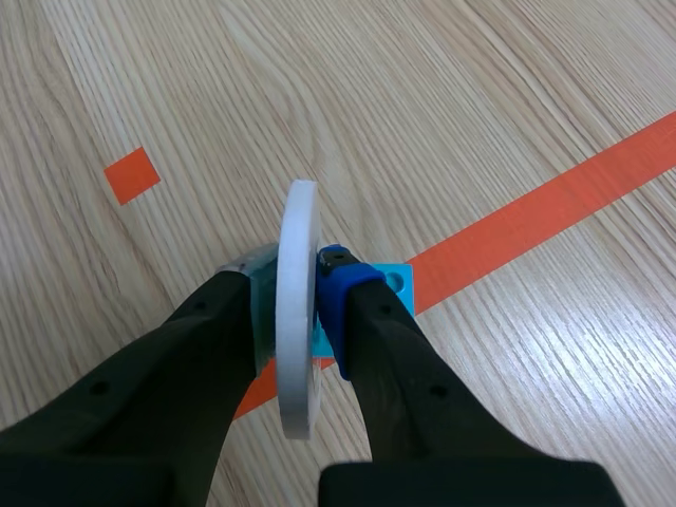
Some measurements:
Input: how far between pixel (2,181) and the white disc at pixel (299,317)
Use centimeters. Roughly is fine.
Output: 19 cm
